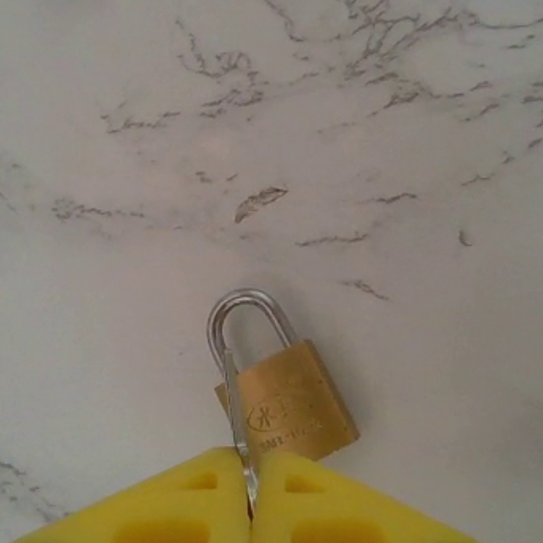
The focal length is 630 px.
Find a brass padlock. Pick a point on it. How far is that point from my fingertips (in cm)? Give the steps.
Where the fingertips would meet: pixel (249, 486), depth ≈ 9.3 cm
Brass padlock: pixel (294, 407), depth ≈ 13.5 cm
Forward = object depth - fingertip depth = 13.5 - 9.3 = 4.2 cm
Right of the fingertips ≈ 1.0 cm
Down from the fingertips ≈ -0.1 cm
Distance = √(forward² + right² + down²) = √(4.2² + 1.0² + (-0.1)²) = 4.3 cm
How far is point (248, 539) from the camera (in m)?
0.07
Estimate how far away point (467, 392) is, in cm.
13.1
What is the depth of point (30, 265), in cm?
18.0
